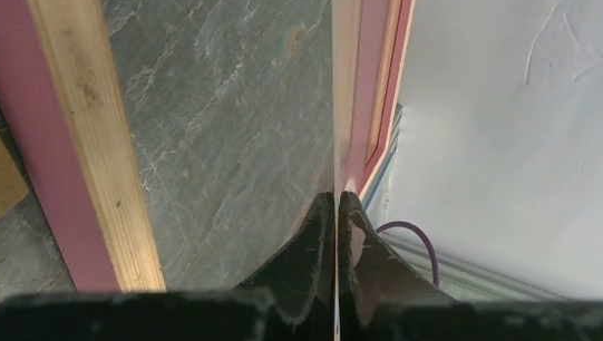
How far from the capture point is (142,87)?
0.496 ft

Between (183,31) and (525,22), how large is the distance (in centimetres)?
43.1

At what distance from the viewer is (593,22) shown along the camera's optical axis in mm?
444

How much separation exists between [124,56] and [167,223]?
0.074m

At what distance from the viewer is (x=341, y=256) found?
0.310 ft

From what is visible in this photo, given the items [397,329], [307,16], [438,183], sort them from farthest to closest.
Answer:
[438,183]
[307,16]
[397,329]

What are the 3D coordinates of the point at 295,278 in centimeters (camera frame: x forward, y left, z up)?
(8.4, 0.1, -1.8)

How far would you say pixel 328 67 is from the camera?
1.005 ft

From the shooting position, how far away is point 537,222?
2.156 feet

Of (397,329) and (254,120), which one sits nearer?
(397,329)

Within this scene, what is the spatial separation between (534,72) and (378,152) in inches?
8.19

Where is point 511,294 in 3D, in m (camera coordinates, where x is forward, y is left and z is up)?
(0.754, -0.335, -0.199)

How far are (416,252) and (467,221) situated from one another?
0.377ft

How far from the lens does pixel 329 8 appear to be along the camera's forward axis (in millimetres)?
272

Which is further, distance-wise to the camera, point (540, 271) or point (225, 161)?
point (540, 271)

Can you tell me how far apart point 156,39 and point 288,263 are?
91 mm

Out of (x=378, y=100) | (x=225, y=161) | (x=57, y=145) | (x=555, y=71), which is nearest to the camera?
(x=57, y=145)

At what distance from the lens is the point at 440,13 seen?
0.512 metres

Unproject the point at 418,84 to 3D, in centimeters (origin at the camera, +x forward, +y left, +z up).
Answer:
(59.0, -14.7, 10.9)

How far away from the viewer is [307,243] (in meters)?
0.101

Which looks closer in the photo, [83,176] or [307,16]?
[83,176]

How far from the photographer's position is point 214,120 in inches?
7.78

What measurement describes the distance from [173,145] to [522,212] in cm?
60.2
